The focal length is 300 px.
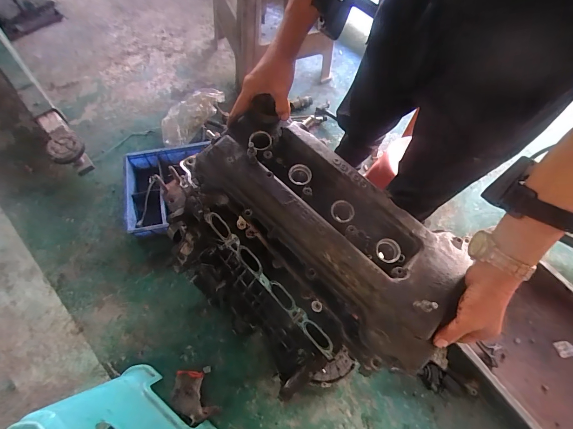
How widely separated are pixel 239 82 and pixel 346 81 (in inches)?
20.00

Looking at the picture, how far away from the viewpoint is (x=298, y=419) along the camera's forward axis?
872mm

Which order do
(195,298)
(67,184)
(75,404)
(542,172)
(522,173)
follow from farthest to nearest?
(67,184) > (195,298) > (75,404) > (522,173) > (542,172)

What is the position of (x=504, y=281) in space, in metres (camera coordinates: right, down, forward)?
(0.264, 0.081, 0.366)

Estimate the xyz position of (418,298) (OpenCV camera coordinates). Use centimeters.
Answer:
(17.3, 11.0, 39.8)

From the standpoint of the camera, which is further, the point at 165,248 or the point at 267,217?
the point at 165,248

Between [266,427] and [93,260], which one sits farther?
[93,260]

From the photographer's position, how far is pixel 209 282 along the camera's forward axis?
2.810ft

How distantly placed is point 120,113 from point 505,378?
66.47 inches

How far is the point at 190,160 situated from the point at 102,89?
116.6 cm

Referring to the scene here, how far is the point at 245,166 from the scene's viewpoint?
45.4 cm

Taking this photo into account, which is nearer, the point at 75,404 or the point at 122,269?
the point at 75,404

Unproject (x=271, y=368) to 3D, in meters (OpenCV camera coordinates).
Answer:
(-0.043, 0.451, 0.884)

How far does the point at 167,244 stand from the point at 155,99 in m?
0.69

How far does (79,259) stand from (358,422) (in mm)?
1012

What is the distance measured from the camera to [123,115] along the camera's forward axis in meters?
1.29

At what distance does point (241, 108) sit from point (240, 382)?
75.7 cm

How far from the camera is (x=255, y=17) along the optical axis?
108.4 cm

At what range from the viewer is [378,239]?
0.46 m

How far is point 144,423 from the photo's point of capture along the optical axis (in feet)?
2.18

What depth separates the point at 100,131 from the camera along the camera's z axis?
123.8 centimetres

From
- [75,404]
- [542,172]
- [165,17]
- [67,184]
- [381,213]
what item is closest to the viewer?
[542,172]

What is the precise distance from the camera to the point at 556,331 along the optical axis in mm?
994
